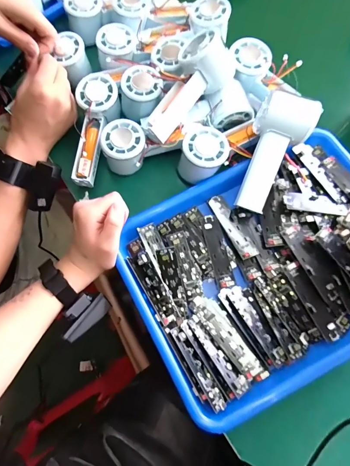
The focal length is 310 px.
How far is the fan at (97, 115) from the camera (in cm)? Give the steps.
Opposite edges: (97, 72), (92, 187)
True size: about 16.4 cm
Apparent size = sqrt((97 - 92)^2 + (187 - 72)^2) = 115 px
Distance from the camera = focal length * true size / apparent size = 310 * 16.4 / 115 = 44.2 cm
